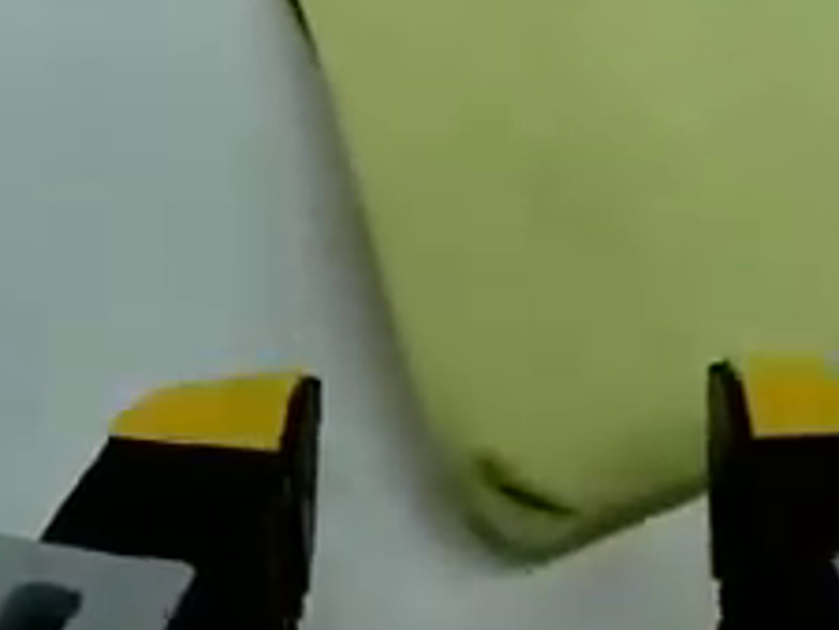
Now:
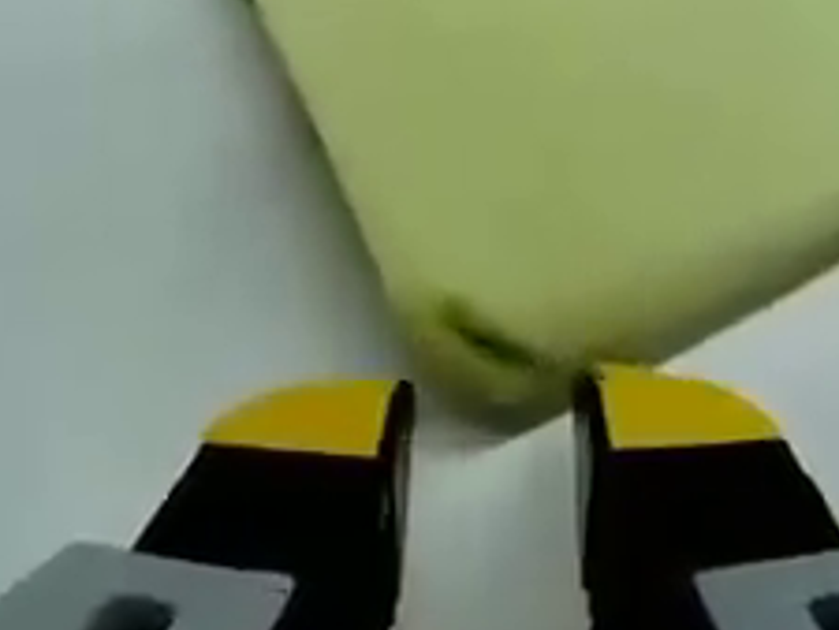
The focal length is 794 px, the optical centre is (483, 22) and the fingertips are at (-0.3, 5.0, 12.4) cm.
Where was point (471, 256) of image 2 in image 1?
[511, 393]
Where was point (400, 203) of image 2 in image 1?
[447, 330]
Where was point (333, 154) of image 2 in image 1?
[386, 274]
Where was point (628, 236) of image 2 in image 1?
[677, 386]
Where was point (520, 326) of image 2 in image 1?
[552, 475]
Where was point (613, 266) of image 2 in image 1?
[652, 407]
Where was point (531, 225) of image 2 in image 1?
[580, 366]
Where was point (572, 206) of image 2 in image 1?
[624, 350]
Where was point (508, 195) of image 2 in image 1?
[561, 332]
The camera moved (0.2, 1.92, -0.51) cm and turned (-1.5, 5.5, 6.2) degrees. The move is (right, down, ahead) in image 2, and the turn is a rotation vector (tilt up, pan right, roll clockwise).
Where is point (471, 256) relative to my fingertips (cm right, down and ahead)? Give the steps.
Match in image 1: (511, 393)
Lens distortion: too large to triangulate
Depth ≈ 14.2 cm
Right of the camera = (x - centre x) · depth / focal length = (471 - 483) · 14.2 / 794 = -0.2 cm
Down from the camera = (y - centre y) · depth / focal length = (256 - 22) · 14.2 / 794 = 4.2 cm
Offset = (right, down, depth) - fingertips = (-0.2, 4.2, 14.2) - (-0.3, 5.0, 12.4) = (0.1, -0.8, 1.8) cm
Would the fingertips close on that exact spot? no
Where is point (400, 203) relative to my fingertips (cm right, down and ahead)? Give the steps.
Match in image 1: (447, 330)
Lens distortion: too large to triangulate
Depth ≈ 15.0 cm
Right of the camera = (x - centre x) · depth / focal length = (400 - 483) · 15.0 / 794 = -1.6 cm
Down from the camera = (y - centre y) · depth / focal length = (203 - 22) · 15.0 / 794 = 3.4 cm
Offset = (right, down, depth) - fingertips = (-1.6, 3.4, 15.0) - (-0.3, 5.0, 12.4) = (-1.3, -1.6, 2.6) cm
Would the fingertips close on that exact spot? no
